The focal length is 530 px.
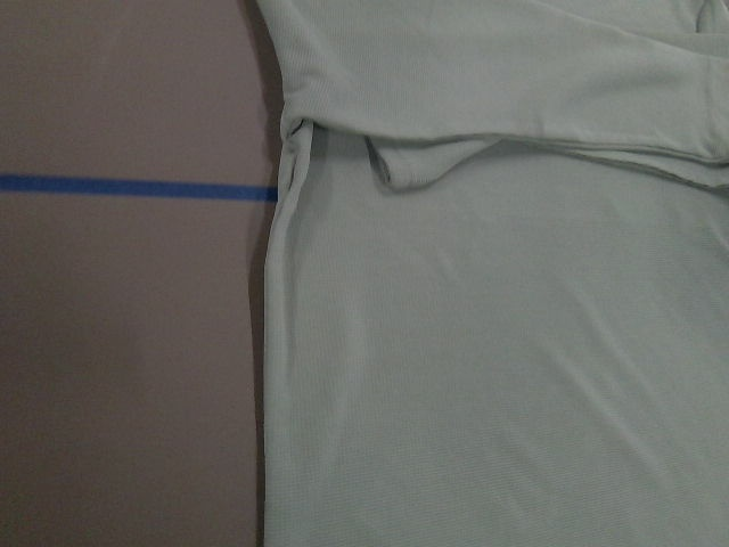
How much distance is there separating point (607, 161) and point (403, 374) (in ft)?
0.882

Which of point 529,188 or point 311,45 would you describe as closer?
point 311,45

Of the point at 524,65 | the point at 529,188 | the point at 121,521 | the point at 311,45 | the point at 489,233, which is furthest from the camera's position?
the point at 524,65

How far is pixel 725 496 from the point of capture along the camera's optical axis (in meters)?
0.417

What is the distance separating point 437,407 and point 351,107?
0.675 ft

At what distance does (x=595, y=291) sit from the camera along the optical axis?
0.412m

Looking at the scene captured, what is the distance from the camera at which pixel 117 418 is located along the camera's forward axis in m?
0.268

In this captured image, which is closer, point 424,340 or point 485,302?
point 424,340

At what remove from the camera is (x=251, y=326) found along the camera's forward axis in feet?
1.000

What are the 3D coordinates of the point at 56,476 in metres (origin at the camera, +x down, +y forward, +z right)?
(0.096, 0.252, -0.147)

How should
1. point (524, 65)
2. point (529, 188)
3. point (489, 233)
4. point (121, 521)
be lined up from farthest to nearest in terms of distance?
point (524, 65) → point (529, 188) → point (489, 233) → point (121, 521)

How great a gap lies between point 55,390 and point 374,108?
257 mm

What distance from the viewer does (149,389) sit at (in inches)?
10.90

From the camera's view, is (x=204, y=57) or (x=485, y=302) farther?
(x=485, y=302)

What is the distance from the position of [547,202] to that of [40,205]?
0.342 metres

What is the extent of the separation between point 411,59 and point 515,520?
0.330 metres

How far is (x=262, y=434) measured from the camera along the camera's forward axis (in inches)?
11.58

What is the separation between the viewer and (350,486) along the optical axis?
0.305 metres

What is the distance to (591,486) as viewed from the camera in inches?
14.54

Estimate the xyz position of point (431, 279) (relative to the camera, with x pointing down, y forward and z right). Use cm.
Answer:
(0.2, 35.6, 4.4)

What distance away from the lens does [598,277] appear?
0.417m

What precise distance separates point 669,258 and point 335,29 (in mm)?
334

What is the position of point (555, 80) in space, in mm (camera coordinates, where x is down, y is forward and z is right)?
(-165, 445, 160)
